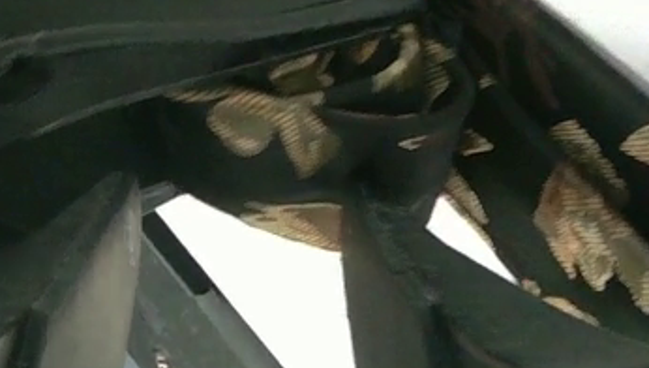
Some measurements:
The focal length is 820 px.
pixel x=409, y=62/pixel x=580, y=361 farther from lens: pixel x=409, y=62
pixel x=501, y=27 distance from lens (centimeters): 14.5
closer: pixel x=428, y=260 or pixel x=184, y=214: pixel x=428, y=260
